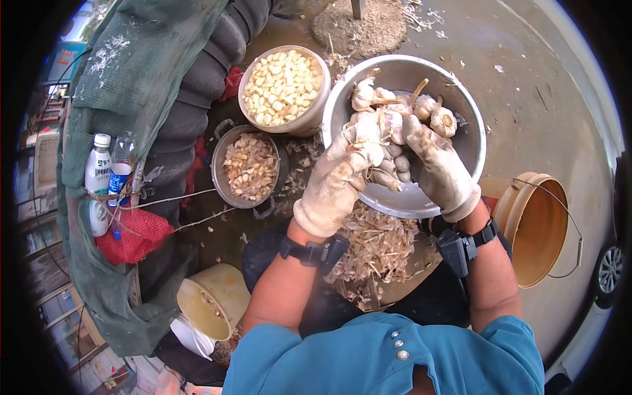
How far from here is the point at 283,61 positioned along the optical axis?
0.46 metres

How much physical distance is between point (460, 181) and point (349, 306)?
0.35m

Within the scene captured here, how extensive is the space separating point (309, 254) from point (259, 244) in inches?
4.51

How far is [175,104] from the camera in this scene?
13.28 inches

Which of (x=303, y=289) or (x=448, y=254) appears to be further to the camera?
(x=303, y=289)

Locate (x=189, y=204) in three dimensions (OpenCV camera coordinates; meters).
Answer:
(-0.684, 0.014, 0.875)

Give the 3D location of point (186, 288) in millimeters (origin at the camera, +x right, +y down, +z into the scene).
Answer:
(-646, 411, 733)

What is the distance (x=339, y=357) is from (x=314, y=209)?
191 mm

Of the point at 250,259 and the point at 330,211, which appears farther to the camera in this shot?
the point at 250,259

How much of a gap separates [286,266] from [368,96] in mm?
328

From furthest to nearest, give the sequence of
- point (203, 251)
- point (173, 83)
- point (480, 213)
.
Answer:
point (203, 251), point (173, 83), point (480, 213)

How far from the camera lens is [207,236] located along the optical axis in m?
0.89

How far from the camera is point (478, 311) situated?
212 millimetres

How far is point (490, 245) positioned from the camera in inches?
7.71

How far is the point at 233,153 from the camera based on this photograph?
2.263 feet

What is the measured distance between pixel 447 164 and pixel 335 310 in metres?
0.34

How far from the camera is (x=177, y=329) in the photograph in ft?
2.24

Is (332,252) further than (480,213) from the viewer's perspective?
Yes

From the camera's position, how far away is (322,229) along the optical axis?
9.96 inches

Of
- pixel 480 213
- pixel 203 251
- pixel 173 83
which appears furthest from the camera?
pixel 203 251

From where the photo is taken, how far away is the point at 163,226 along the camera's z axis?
32.9 cm

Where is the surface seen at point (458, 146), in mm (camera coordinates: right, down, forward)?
(289, -118, 349)

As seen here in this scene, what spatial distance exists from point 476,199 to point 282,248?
0.845 feet
